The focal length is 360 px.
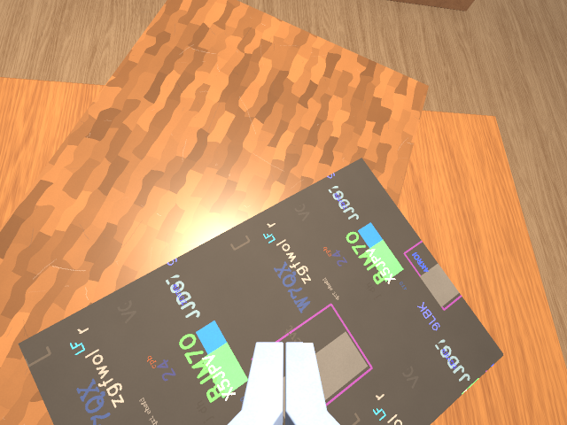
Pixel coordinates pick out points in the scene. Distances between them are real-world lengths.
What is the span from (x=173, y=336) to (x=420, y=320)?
154mm

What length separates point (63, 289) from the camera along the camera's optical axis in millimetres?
220

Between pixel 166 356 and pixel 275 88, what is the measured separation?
0.715ft

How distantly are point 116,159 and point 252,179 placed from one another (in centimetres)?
9.7

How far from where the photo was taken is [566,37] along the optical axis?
5.129ft

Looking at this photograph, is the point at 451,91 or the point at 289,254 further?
the point at 451,91

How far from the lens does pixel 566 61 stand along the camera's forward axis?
4.951ft

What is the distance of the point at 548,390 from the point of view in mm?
257

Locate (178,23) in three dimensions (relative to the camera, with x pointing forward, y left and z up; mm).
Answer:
(303, 89, 161)

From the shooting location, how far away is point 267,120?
0.287 meters

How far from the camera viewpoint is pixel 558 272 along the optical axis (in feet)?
3.773

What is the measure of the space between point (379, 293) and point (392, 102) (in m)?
0.177

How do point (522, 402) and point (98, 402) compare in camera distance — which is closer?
point (98, 402)

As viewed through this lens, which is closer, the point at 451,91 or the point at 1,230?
the point at 1,230

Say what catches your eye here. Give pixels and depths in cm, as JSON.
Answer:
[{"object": "book", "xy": [274, 289], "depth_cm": 22.1}]

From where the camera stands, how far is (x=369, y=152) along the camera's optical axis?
29.6 cm

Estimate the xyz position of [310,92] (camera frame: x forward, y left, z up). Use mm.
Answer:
(305, -23, 102)

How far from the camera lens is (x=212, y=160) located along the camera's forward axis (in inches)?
10.51
